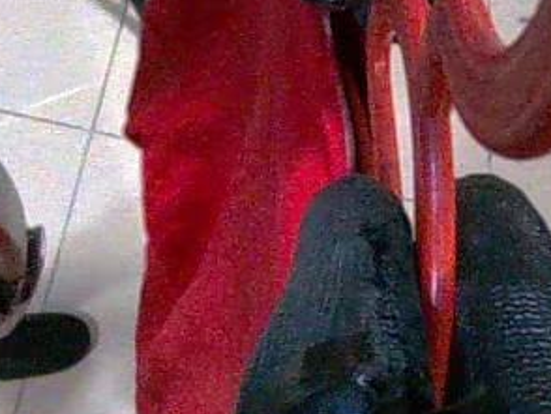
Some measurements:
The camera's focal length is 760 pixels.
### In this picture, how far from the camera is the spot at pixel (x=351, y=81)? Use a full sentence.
By my estimate, the spot at pixel (x=351, y=81) is 11.2 cm from the camera.

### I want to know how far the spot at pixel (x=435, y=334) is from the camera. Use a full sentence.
The image puts the spot at pixel (x=435, y=334) at a depth of 6.7 cm.

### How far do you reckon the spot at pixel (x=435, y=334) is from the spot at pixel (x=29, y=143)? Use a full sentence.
The spot at pixel (x=29, y=143) lies at a distance from the spot at pixel (x=435, y=334) of about 90.1 cm.

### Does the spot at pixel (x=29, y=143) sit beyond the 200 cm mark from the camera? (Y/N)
N

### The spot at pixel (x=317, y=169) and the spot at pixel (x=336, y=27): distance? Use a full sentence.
The spot at pixel (x=336, y=27) lies at a distance from the spot at pixel (x=317, y=169) of about 2.3 cm.

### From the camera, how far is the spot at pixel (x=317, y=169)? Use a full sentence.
The camera is separated from the spot at pixel (x=317, y=169) by 12.1 cm.

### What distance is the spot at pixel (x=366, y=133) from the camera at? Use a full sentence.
The camera is separated from the spot at pixel (x=366, y=133) by 11.1 cm.

